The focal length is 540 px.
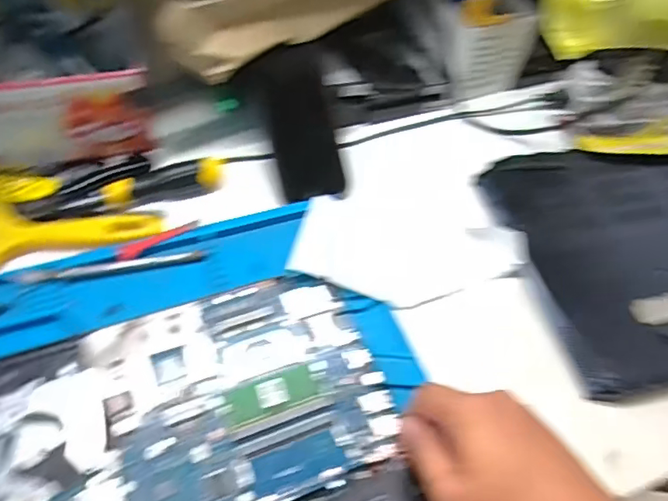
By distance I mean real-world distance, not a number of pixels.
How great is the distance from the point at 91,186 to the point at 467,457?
15.88 inches

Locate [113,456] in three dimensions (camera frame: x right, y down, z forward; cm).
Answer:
(-14.0, 13.0, 33.9)

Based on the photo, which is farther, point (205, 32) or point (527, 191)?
point (527, 191)

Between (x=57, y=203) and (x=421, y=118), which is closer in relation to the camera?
(x=57, y=203)

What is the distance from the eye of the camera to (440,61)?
594 mm

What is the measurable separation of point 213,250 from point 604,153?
0.422m

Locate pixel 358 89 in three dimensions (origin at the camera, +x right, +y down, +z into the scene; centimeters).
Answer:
(2.5, -16.5, 55.4)

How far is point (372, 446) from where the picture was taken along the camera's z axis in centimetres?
36.3

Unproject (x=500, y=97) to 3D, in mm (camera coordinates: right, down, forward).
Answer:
(200, -185, 658)

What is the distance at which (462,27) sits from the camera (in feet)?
1.879

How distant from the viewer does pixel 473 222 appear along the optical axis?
0.509 m

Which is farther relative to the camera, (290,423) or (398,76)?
(398,76)

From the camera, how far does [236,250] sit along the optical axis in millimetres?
465

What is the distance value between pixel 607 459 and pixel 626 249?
20.0 centimetres

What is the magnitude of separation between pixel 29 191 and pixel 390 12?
0.451 m

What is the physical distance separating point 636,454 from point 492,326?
5.33 inches

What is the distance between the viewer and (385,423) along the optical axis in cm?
37.1

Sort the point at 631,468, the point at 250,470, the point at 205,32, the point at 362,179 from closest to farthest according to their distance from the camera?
the point at 250,470, the point at 631,468, the point at 205,32, the point at 362,179

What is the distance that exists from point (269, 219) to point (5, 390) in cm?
23.8

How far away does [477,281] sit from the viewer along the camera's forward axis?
0.478 meters

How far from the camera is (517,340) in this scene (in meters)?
0.447

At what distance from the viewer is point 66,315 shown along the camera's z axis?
0.421 m

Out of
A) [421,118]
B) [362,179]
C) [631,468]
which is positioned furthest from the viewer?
[421,118]
